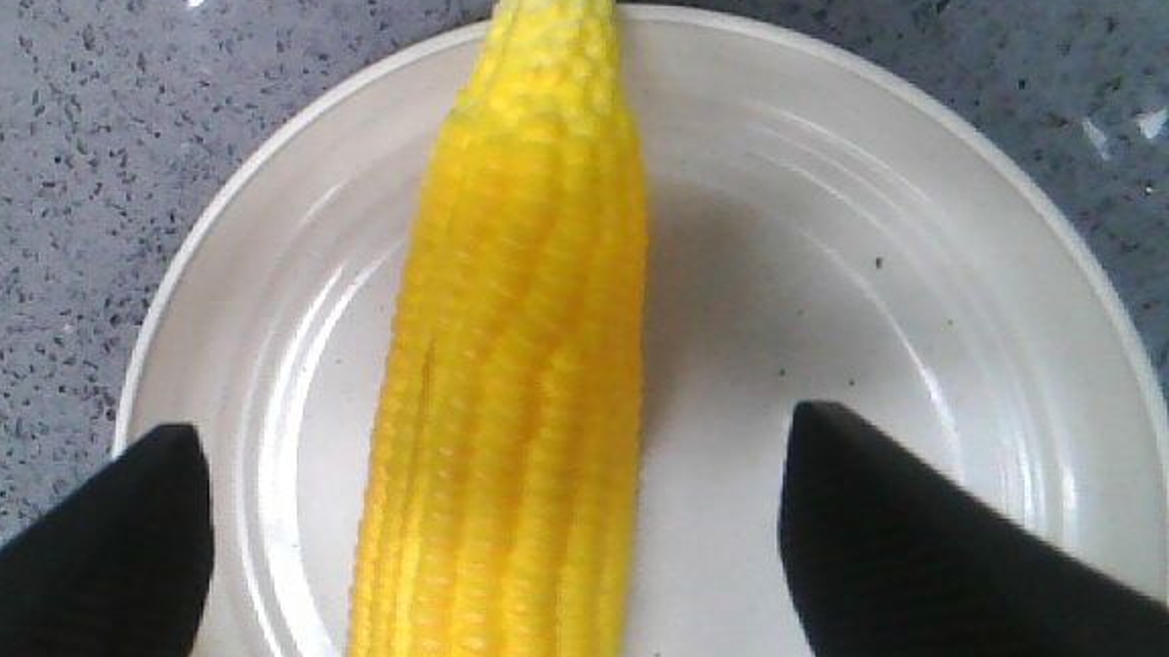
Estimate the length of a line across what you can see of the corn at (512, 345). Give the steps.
Physical size ≈ 4.2 cm
Edges: (392, 332), (639, 359)
Apparent size = √((639 - 392)² + (359 - 332)²) = 248 px
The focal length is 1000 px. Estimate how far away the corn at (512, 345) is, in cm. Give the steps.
Distance = focal length · physical size / apparent size = 1000 · 4.2 / 248 = 16.9 cm
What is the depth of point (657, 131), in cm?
19.8
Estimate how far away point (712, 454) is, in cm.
20.8
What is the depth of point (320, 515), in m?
0.220
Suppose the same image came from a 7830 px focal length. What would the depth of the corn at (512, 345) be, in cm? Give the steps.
Distance = focal length · physical size / apparent size = 7830 · 4.2 / 248 = 132.6 cm
